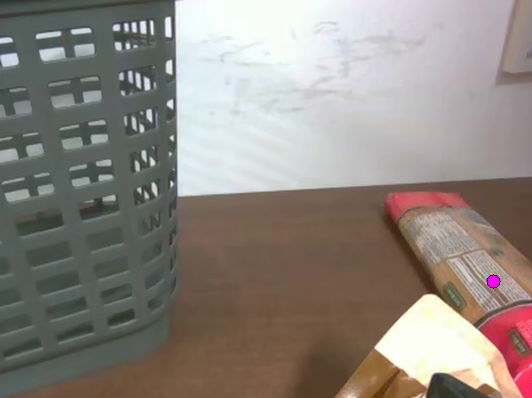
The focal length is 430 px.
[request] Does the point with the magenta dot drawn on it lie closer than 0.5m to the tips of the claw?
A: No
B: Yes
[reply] B
